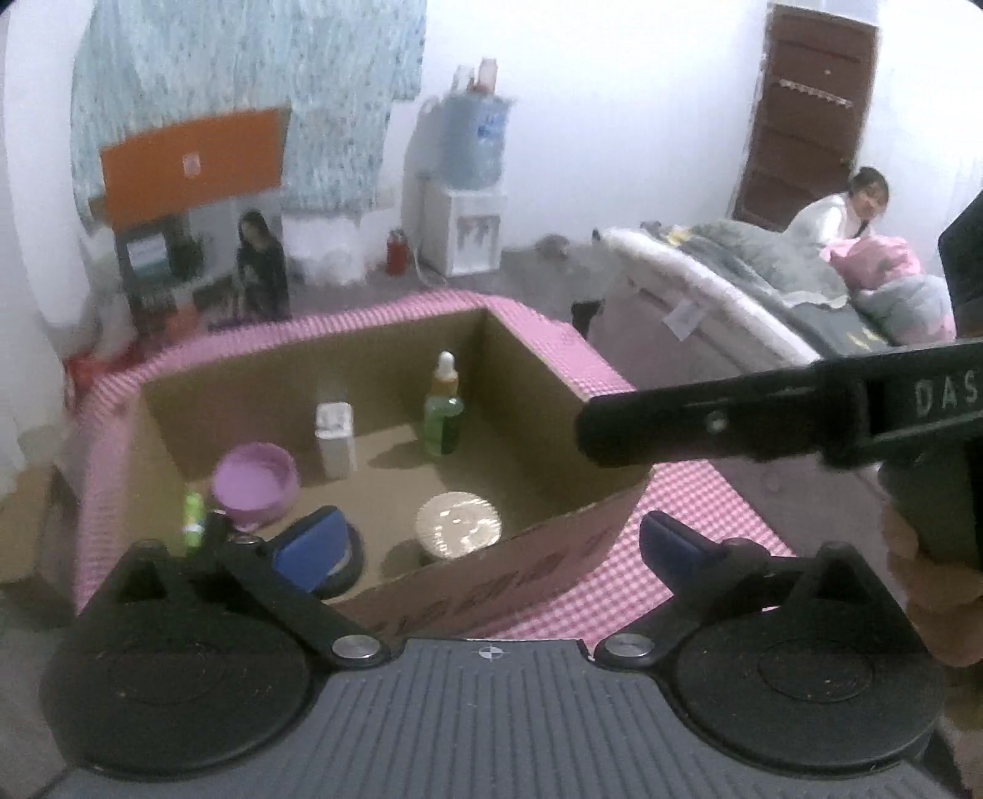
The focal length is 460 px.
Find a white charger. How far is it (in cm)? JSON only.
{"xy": [335, 434], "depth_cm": 34.1}
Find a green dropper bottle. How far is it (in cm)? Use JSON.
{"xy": [444, 418], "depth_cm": 37.2}
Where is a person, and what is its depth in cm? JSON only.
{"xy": [848, 216], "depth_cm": 124.9}
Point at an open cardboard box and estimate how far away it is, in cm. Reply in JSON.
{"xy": [394, 369], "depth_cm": 37.9}
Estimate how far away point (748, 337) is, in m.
0.57
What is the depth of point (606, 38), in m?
1.51
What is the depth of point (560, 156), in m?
1.81
